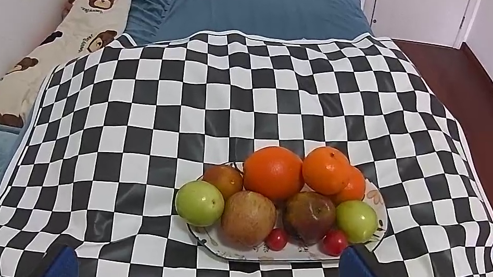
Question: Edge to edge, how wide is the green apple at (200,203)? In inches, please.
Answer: 2.2in.

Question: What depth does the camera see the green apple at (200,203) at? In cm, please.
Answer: 35.5cm.

